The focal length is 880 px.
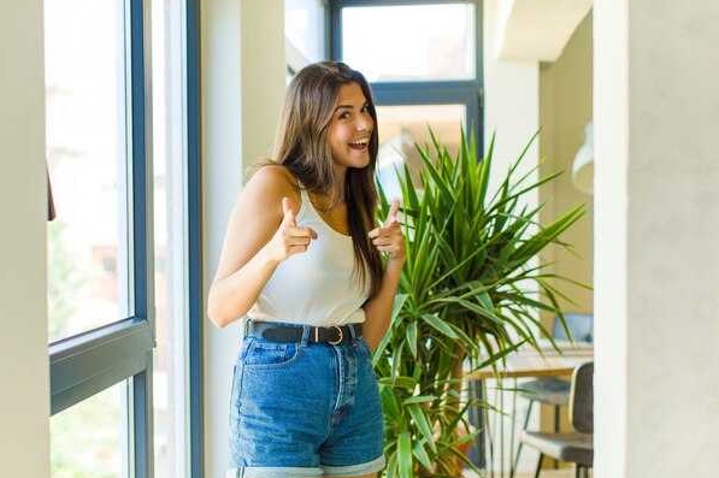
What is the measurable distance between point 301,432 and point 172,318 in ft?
4.23

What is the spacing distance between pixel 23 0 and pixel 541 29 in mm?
3663

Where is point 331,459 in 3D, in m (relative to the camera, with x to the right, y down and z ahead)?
(-0.06, 0.45, 1.81)

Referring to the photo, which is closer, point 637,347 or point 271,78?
point 637,347

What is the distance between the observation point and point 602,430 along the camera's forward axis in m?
1.83

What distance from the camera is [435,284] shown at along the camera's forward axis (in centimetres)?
282

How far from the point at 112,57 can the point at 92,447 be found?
40.1 inches

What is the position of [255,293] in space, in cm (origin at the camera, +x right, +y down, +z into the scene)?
(-20, 10, 169)

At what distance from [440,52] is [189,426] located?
3705 mm

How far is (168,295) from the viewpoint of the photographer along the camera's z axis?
9.37 feet

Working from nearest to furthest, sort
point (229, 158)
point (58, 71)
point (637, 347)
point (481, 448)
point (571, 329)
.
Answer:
1. point (637, 347)
2. point (58, 71)
3. point (229, 158)
4. point (481, 448)
5. point (571, 329)

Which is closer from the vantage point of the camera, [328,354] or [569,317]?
[328,354]

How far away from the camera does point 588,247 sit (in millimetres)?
6057

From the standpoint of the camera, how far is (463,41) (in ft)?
19.7

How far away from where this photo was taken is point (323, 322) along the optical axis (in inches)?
69.3

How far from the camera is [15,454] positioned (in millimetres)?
1365

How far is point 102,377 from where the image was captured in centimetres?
214

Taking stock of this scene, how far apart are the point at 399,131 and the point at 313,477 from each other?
4.35 meters

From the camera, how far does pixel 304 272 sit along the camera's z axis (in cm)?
176

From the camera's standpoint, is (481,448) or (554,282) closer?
(481,448)

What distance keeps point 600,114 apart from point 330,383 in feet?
2.62

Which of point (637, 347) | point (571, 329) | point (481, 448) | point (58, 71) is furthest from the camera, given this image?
point (571, 329)

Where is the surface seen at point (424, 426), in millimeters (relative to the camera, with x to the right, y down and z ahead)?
(198, 573, 2687)
